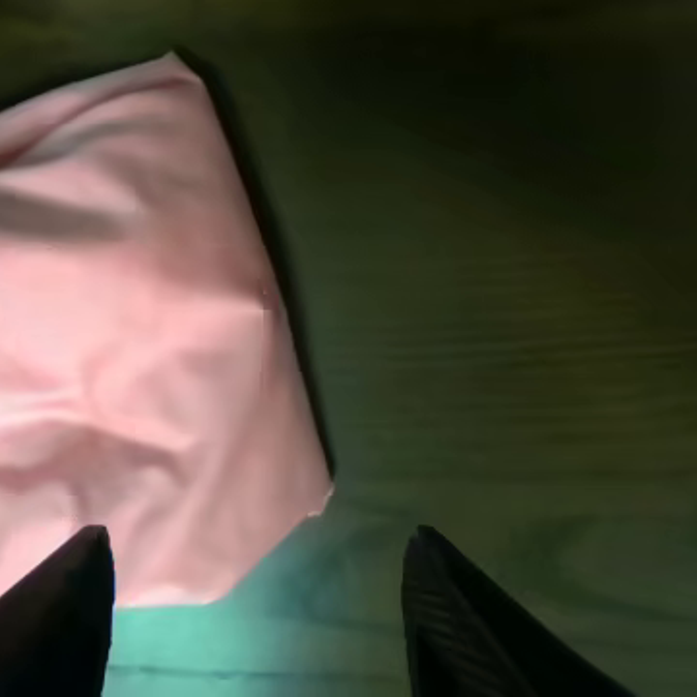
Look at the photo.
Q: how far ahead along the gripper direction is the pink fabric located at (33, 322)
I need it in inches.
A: About 4.6 in, forward only.
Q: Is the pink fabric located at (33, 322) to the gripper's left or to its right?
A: For the pink fabric located at (33, 322), it's left.
